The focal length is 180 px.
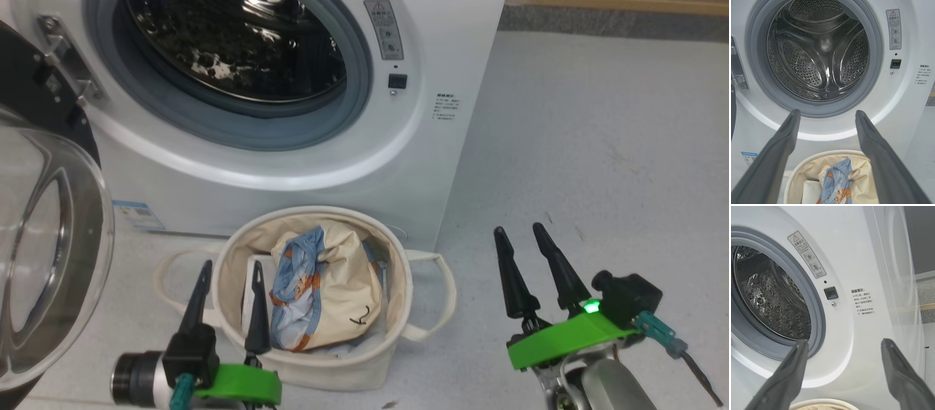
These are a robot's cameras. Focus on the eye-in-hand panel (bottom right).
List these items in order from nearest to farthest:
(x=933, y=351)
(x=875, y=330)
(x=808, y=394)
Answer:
(x=875, y=330), (x=808, y=394), (x=933, y=351)

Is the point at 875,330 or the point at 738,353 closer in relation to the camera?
the point at 875,330

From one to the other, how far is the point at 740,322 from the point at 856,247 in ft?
1.440

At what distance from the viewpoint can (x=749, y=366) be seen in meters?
0.598

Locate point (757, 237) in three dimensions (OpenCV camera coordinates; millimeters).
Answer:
(-137, -128, 350)

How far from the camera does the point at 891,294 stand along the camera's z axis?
324 mm

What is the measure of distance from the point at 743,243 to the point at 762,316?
0.297 meters

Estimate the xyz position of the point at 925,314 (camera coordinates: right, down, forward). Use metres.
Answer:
(0.492, 0.033, 0.951)

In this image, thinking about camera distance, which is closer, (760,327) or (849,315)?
(849,315)

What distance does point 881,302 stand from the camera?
0.972 ft

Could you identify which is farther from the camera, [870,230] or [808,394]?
[808,394]

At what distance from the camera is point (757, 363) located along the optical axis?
59.6 cm

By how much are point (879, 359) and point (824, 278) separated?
7.46 inches

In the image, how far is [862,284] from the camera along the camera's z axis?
0.964ft

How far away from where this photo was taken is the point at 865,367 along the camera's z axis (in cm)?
38.1

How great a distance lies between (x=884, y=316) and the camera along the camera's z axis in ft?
1.004

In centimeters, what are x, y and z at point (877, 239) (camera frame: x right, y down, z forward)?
(7.0, -10.7, 28.8)

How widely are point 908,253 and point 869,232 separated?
394 millimetres

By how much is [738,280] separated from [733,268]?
45mm

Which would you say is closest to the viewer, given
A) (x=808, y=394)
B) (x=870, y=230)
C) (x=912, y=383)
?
(x=912, y=383)

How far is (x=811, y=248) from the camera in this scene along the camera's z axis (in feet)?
1.044

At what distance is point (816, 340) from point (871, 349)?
136 mm

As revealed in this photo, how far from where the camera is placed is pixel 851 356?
1.256 feet
